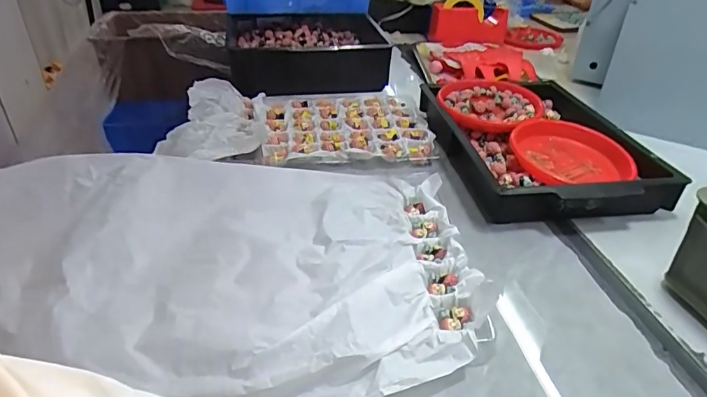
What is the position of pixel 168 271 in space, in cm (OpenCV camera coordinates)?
(-19.3, 7.7, 49.6)

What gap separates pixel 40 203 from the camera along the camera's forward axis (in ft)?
1.77

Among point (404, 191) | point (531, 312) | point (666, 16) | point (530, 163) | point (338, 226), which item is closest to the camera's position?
point (531, 312)

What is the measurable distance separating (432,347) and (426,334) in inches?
0.51

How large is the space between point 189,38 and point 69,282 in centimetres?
137.9

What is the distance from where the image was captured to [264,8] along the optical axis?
1.25 m

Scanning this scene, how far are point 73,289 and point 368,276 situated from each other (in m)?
0.29

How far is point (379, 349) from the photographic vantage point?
1.373ft

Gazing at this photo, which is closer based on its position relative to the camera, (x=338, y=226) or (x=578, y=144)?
(x=338, y=226)

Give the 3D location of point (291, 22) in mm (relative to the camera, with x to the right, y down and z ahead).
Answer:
(-169, -485, 1305)

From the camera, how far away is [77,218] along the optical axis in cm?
53.0

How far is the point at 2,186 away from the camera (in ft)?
1.73

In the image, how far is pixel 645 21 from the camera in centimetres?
81.5

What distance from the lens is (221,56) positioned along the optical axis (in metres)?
1.58

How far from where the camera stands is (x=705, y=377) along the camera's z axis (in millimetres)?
446

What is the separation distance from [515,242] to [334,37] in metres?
0.83

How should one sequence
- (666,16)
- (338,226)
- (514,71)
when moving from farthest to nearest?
(514,71), (666,16), (338,226)

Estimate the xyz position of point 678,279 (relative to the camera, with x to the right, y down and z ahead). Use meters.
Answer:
(0.369, 0.092, 0.533)

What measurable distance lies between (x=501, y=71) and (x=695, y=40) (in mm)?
354

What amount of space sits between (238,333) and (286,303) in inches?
2.27

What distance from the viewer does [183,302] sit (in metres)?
0.46

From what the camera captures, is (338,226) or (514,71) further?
(514,71)

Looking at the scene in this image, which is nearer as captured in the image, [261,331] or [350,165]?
[261,331]
